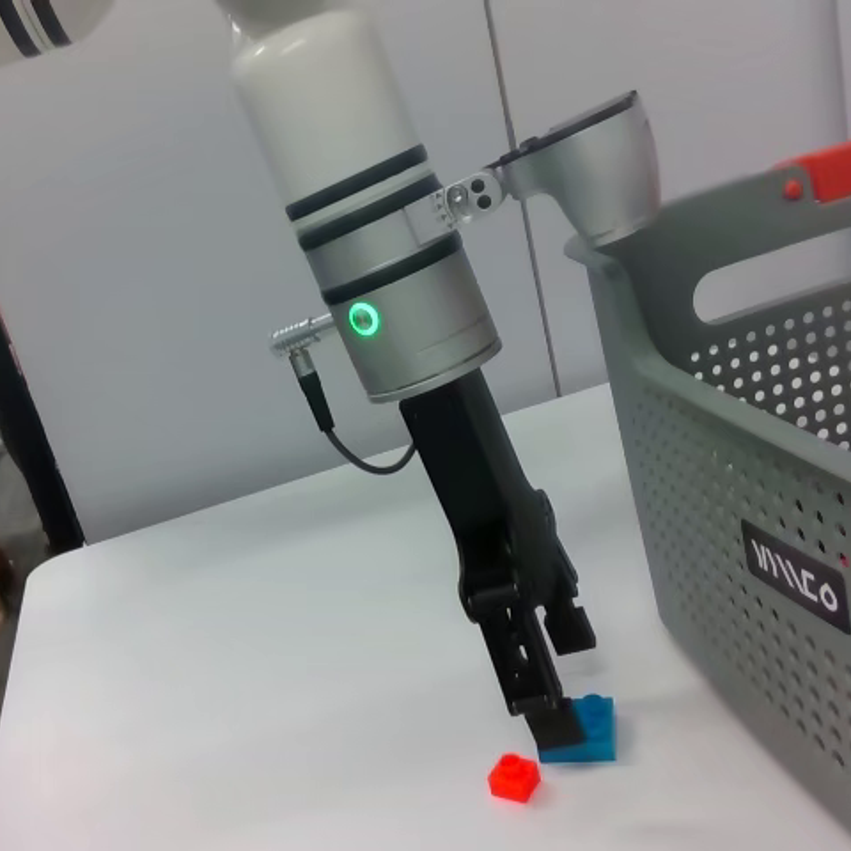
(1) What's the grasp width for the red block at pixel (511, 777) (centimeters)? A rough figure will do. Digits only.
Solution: 2
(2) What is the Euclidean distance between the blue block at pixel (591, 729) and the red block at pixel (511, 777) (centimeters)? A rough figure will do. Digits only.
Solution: 4
